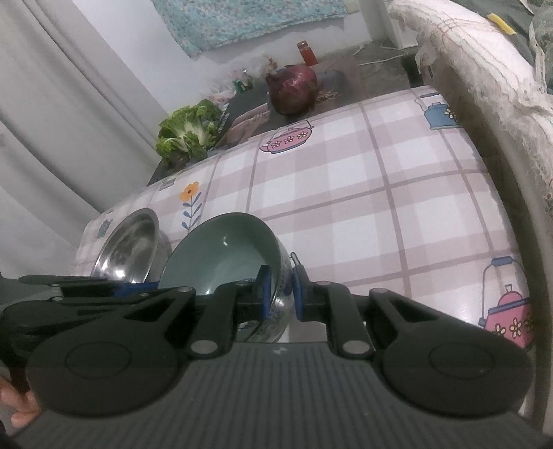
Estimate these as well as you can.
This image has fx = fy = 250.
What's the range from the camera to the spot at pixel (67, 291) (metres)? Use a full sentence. In camera coordinates, the spot at pixel (67, 291) has a depth of 0.138 metres.
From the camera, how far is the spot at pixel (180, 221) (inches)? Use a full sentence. The camera sees the spot at pixel (180, 221) at a depth of 13.2 inches.
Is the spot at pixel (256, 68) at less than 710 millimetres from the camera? No.
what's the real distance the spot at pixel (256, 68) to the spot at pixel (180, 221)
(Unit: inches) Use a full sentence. The distance separating the spot at pixel (256, 68) and the spot at pixel (180, 221) is roughly 61.9 inches.
